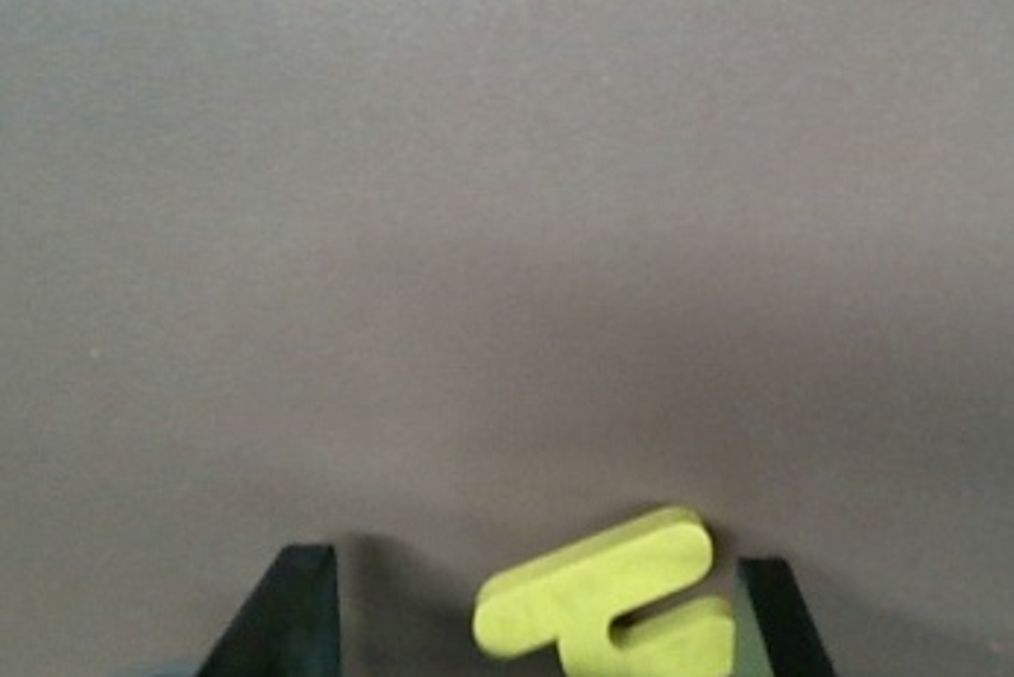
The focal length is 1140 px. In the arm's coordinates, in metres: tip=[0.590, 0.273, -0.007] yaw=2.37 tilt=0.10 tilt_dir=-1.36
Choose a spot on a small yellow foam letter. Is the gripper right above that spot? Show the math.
Small yellow foam letter: pixel (567, 602)
Spot straight below the gripper: (542, 610)
Offset right in the image ≈ 0.004 m
Offset up in the image ≈ 0.006 m
Image right, in the arm's axes = (cos(yaw), sin(yaw)) = (cos(2.37), sin(2.37)) = (-0.717, 0.697)
Image up, in the arm's axes = (-sin(yaw), cos(yaw)) = (-0.697, -0.717)
Move = offset right × image right + offset up × image up = 0.004 × (-0.717, 0.697) + 0.006 × (-0.697, -0.717) = (-0.007, -0.002) m
New position = tip + move = (0.590, 0.273) + (-0.007, -0.002) = (0.583, 0.271) m
Distance to move = √((-0.007)² + (-0.002)²) = 0.007 m
Lined up (within 0.02 m)? 0.007 < 0.02, so yes
